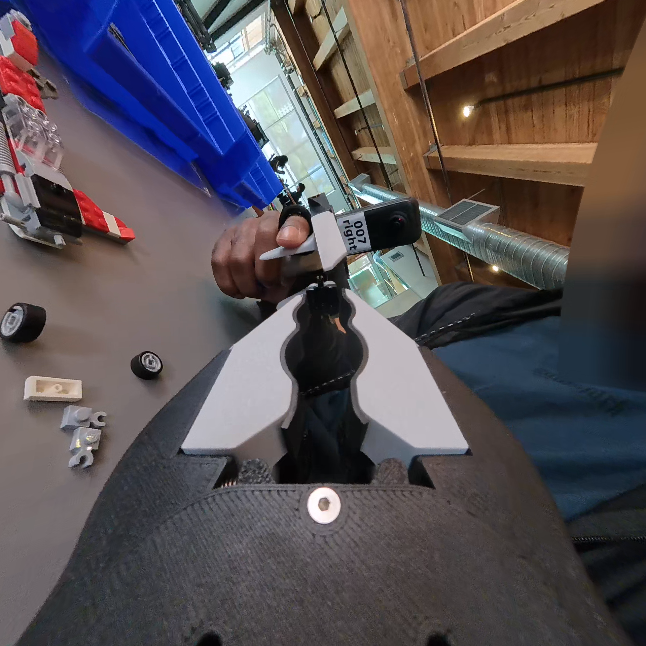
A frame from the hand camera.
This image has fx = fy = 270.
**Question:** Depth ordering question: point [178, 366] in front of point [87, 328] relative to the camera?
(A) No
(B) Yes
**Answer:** (A) No

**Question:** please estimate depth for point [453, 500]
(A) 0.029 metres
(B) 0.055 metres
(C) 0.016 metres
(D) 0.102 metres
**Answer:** (B) 0.055 metres

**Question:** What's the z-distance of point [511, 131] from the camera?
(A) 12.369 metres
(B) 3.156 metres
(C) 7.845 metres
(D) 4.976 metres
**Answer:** (B) 3.156 metres

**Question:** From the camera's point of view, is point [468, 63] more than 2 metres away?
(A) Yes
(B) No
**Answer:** (A) Yes

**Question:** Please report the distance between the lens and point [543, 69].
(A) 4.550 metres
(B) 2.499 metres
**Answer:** (B) 2.499 metres

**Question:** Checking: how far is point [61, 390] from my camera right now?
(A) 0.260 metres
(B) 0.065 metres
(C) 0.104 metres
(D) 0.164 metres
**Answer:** (C) 0.104 metres

